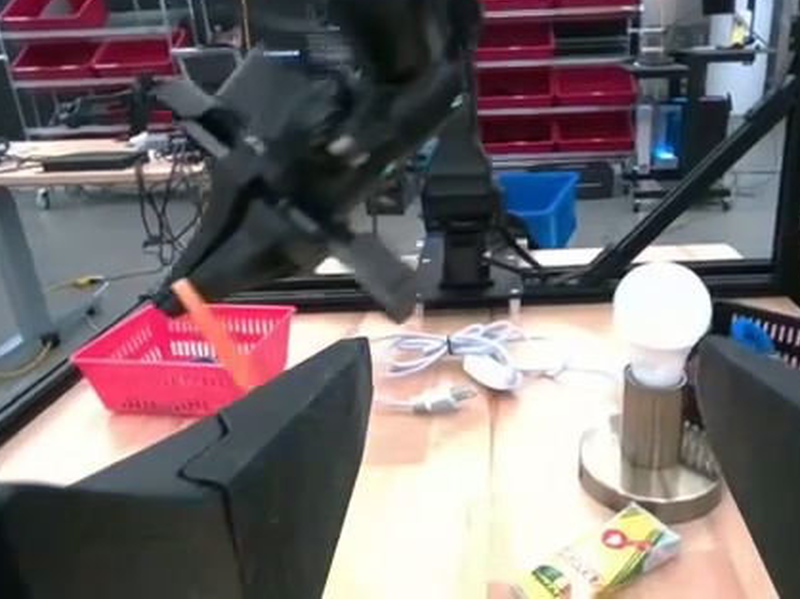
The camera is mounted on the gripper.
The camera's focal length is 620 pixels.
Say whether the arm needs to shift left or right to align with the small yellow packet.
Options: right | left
right
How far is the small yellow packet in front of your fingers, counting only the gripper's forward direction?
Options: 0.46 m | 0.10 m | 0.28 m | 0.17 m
0.17 m
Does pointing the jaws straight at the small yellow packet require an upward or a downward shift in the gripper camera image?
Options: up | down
down
